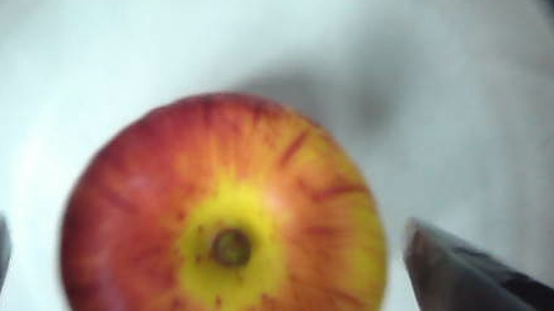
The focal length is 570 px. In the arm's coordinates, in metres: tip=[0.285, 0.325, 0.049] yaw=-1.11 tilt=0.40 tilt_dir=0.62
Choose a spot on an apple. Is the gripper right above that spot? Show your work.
Apple: pixel (225, 251)
Where the gripper would land: (210, 234)
Error right in the picture ≈ 0.004 m
Error up in the picture ≈ 0.002 m
Picture right, in the arm's axes = (cos(yaw), sin(yaw)) = (cos(-1.11), sin(-1.11)) = (0.445, -0.896)
Picture up, in the arm's axes = (-sin(yaw), cos(yaw)) = (0.896, 0.445)
Move = error right · picture right + error up · picture up = 0.004 · (0.445, -0.896) + 0.002 · (0.896, 0.445) = (0.004, -0.003) m
Target = tip + move = (0.285, 0.325) + (0.004, -0.003) = (0.289, 0.322) m
Distance to move = √(0.004² + (-0.003)²) = 0.005 m
Lined up (within 0.02 m)? 0.005 < 0.02, so yes
